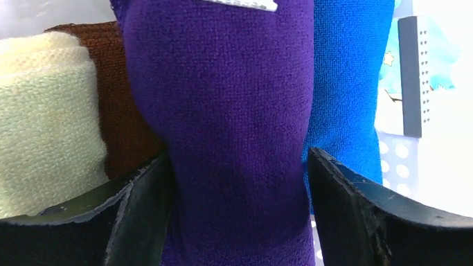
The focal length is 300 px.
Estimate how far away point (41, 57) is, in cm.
8.6
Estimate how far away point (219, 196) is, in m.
0.106
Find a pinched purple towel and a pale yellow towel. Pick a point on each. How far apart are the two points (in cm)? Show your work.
Pinched purple towel: at (220, 57), depth ≈ 8.8 cm
Pale yellow towel: at (25, 147), depth ≈ 8.4 cm
Gap in the image plane ≈ 6.1 cm
Depth gap = 8.8 − 8.4 = 0.4 cm
Total distance = √(gap in the image plane² + depth gap²) = √(6.1² + 0.4²) = 6.1 cm
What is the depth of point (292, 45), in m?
0.097
